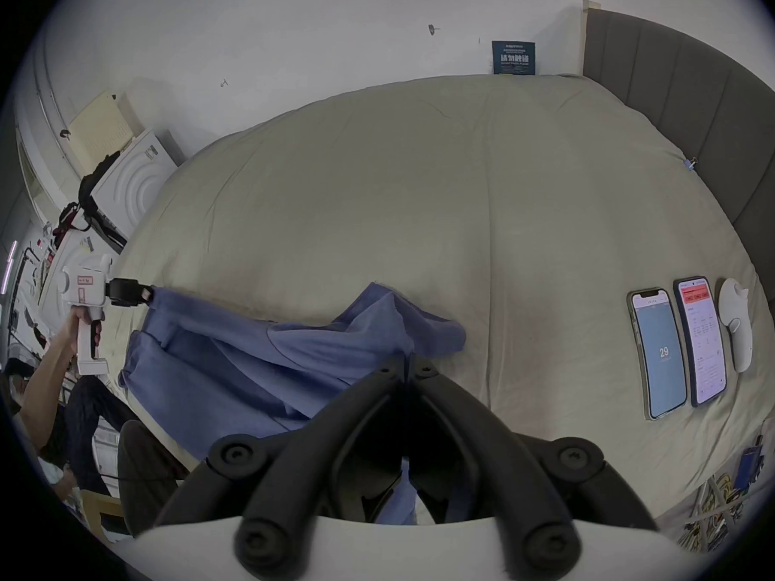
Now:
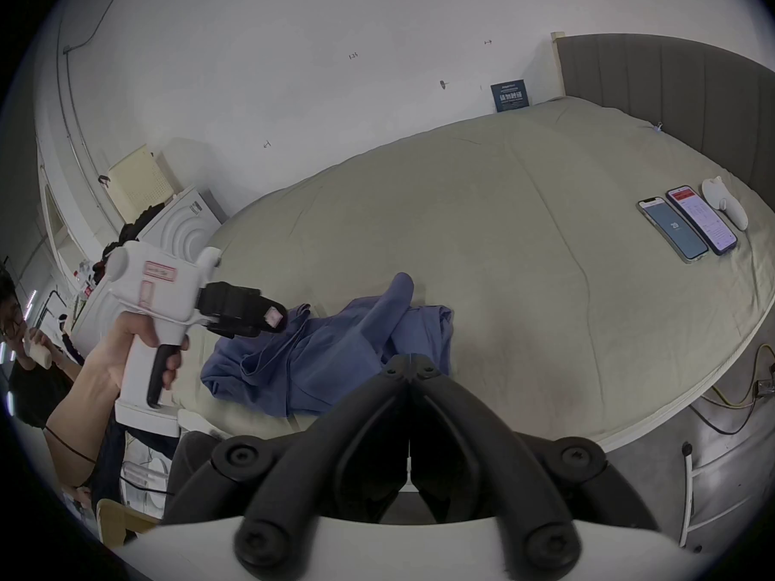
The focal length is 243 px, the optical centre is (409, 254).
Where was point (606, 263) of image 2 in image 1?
[534, 404]
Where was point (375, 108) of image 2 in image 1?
[344, 48]
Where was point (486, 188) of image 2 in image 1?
[421, 202]
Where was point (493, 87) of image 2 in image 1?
[495, 43]
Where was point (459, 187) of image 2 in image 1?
[389, 191]
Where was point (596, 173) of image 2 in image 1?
[591, 218]
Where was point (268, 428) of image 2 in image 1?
[173, 445]
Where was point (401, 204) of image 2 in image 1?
[313, 201]
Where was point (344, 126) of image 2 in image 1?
[307, 66]
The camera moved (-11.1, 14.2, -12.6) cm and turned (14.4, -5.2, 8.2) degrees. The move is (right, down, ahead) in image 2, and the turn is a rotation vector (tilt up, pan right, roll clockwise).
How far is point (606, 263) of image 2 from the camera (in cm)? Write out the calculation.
Match in image 1: (534, 404)
Lens distortion: too large to triangulate
Estimated depth ≈ 25.2 cm
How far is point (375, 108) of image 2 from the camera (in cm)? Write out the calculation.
Match in image 1: (344, 48)
Lens distortion: too large to triangulate
Estimated depth ≈ 102.5 cm
